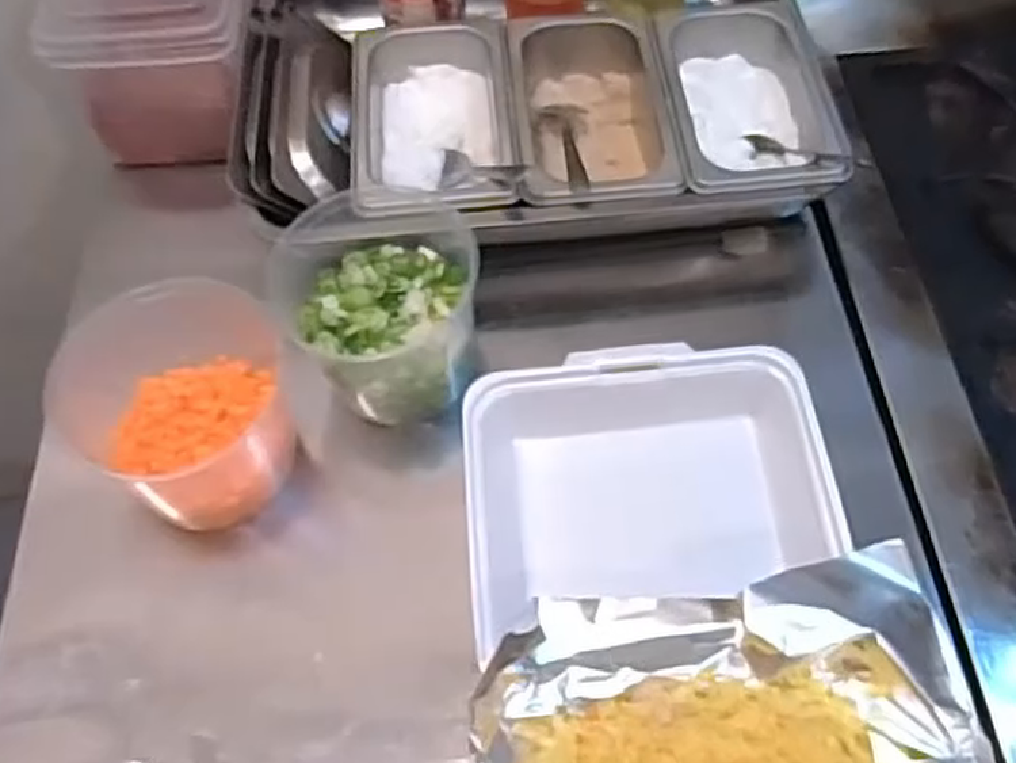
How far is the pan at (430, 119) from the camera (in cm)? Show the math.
Edge pixels: (468, 21), (467, 208)
Actual size ≈ 12.9 cm
Size in the image = √((468 - 467)² + (208 - 21)²) = 187 px
Focal length ≈ 990 px
Depth = focal length × actual size / size in the image = 990 × 12.9 / 187 = 68.3 cm
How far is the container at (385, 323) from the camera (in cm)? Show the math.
Edge pixels: (390, 200), (390, 425)
Actual size ≈ 13.5 cm
Size in the image = 425 - 200 = 225 px
Depth = focal length × actual size / size in the image = 990 × 13.5 / 225 = 59.4 cm
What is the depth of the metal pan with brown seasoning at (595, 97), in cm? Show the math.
Edge pixels: (599, 12), (599, 201)
Actual size ≈ 13.2 cm
Size in the image = 201 - 12 = 189 px
Depth = focal length × actual size / size in the image = 990 × 13.2 / 189 = 69.1 cm
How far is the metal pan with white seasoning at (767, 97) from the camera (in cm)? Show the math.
Edge pixels: (658, 24), (846, 177)
Actual size ≈ 17.3 cm
Size in the image = √((846 - 658)² + (177 - 24)²) = 242 px
Depth = focal length × actual size / size in the image = 990 × 17.3 / 242 = 70.8 cm
